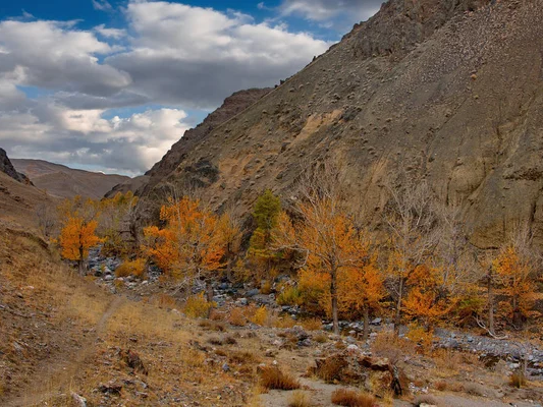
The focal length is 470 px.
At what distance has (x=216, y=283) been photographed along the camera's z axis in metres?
44.9

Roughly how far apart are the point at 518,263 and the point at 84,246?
35.6 metres

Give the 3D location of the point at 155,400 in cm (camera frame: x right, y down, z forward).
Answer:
(-228, 387, 926)

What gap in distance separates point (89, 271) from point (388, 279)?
3268 cm

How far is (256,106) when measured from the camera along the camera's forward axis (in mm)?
71102

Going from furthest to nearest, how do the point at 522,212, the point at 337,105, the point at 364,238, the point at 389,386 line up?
the point at 337,105 > the point at 522,212 > the point at 364,238 > the point at 389,386

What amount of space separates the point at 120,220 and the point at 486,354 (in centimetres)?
4636

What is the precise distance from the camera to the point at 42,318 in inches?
515

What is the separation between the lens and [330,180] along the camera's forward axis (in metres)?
32.0

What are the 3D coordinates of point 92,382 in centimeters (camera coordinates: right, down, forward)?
(-351, 350, 925)

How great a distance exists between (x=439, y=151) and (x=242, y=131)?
31.9 m

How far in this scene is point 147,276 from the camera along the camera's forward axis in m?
44.4

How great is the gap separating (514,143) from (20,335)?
38207 millimetres

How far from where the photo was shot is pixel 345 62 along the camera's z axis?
213 ft

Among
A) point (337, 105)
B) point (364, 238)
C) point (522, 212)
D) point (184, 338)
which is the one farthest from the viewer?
point (337, 105)

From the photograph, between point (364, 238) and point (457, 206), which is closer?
point (364, 238)

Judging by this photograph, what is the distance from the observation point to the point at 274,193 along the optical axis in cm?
5116

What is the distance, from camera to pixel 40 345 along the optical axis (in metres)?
10.9

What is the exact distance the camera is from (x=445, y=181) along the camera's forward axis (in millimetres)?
39637

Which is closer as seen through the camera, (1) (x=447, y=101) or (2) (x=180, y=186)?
(1) (x=447, y=101)

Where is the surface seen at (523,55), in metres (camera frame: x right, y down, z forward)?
(23.54, -13.86, 43.58)

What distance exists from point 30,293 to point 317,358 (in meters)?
9.29
